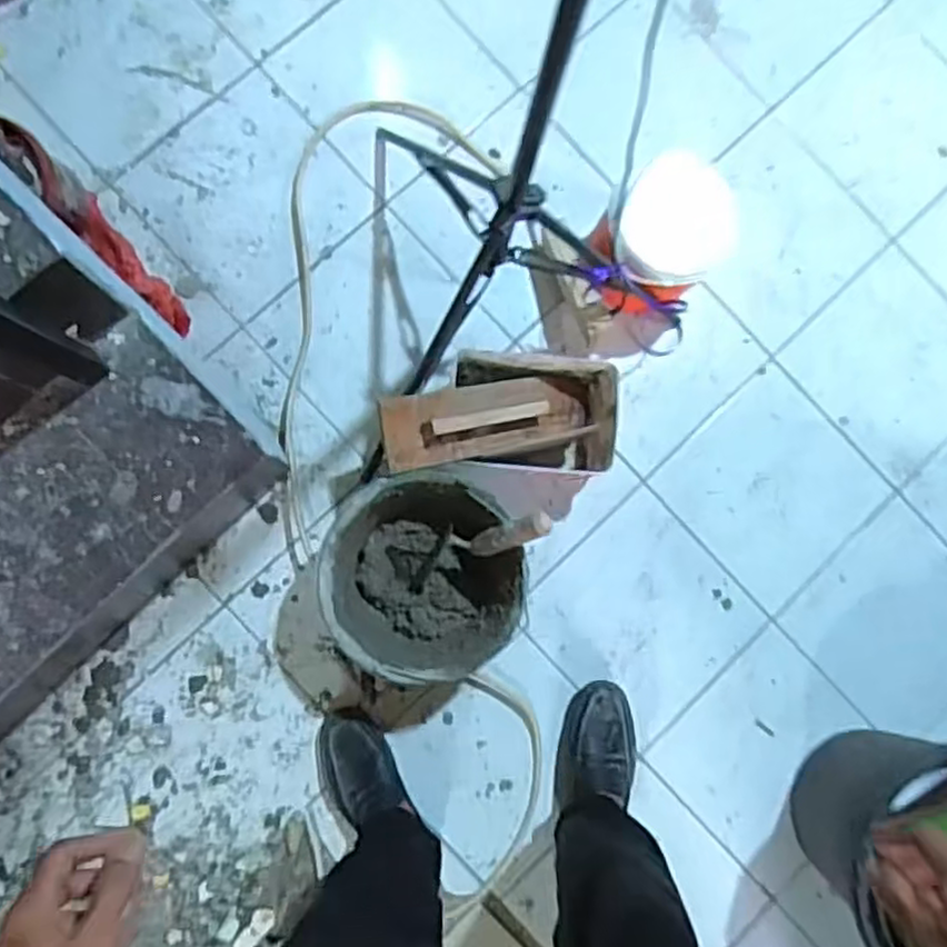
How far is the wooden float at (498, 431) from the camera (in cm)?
111.9
